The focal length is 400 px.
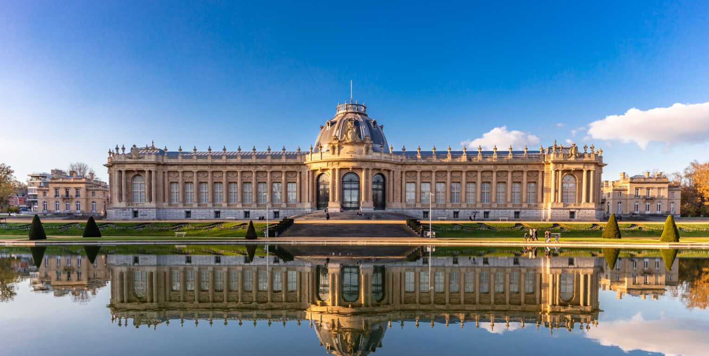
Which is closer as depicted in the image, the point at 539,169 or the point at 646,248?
the point at 646,248

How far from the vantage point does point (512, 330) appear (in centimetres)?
1287

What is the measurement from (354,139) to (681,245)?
4094cm

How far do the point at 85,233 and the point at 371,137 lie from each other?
44358 mm

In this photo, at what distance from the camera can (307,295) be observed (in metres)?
16.8

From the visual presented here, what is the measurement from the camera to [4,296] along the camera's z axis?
16.6m

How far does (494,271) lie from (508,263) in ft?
11.8

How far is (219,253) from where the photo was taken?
1190 inches

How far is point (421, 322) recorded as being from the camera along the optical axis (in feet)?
44.1

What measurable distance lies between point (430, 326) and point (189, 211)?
63141mm

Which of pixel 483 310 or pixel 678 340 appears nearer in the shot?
pixel 678 340

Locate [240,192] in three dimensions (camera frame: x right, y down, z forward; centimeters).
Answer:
(-1967, 242, 6906)

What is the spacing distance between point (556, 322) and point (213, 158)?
6356 centimetres

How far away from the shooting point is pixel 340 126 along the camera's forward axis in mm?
69186

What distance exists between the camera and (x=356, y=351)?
434 inches

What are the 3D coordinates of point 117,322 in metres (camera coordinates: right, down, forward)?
(-7.96, 4.84, 13.31)

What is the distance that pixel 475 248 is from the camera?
112ft

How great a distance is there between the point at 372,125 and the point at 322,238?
3773 cm

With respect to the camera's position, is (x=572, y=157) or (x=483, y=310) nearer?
(x=483, y=310)

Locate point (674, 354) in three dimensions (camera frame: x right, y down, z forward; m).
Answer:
(8.51, 4.70, 11.11)

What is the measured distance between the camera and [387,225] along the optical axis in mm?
49051

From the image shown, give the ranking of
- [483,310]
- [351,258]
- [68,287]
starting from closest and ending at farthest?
[483,310], [68,287], [351,258]

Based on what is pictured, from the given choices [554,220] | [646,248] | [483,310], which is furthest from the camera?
[554,220]
